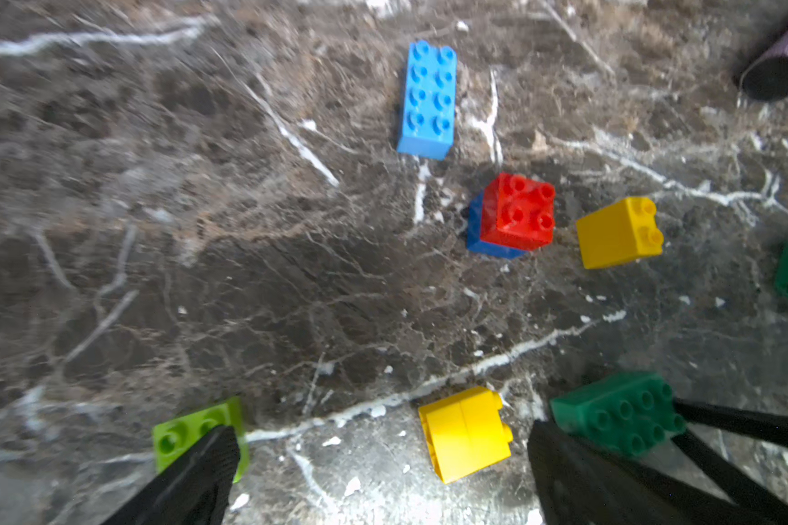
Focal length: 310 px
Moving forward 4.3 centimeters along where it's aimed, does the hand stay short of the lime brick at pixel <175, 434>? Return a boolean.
false
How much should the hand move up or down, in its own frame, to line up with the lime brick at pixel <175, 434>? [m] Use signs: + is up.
-0.033
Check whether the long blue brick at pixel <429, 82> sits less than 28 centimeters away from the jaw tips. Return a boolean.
true
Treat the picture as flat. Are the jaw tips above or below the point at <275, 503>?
above
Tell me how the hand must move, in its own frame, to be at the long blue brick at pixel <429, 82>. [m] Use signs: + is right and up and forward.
(0.033, 0.096, 0.158)
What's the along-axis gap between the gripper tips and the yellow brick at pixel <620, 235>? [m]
0.104
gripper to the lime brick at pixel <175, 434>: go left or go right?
left
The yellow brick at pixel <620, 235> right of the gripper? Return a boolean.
true
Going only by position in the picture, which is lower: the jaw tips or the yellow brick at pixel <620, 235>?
the jaw tips
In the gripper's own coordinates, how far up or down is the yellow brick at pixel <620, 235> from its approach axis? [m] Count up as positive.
0.021
